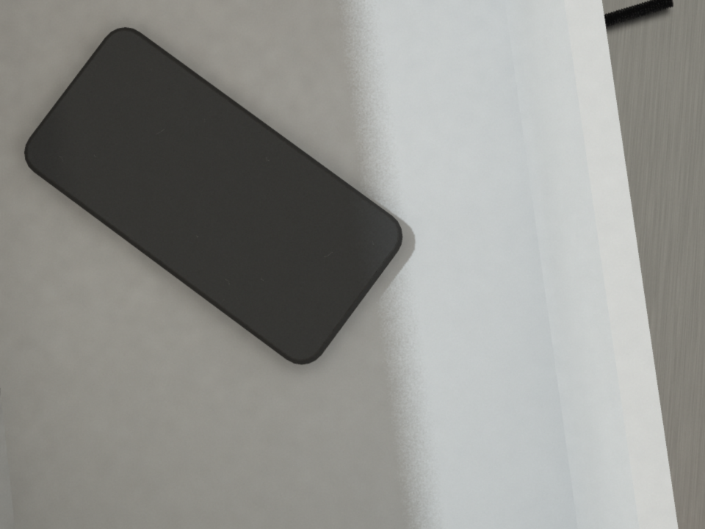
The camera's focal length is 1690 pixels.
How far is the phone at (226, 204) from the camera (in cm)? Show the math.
Physical span ~ 15.7 cm
Edge pixels: (67, 86), (359, 302)
Span in the image = sqrt((359 - 67)**2 + (302 - 86)**2) = 363 px
Distance = focal length * physical span / span in the image = 1690 * 15.7 / 363 = 73.1 cm
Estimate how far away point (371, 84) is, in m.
0.736
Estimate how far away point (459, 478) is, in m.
0.718
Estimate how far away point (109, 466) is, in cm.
72.5
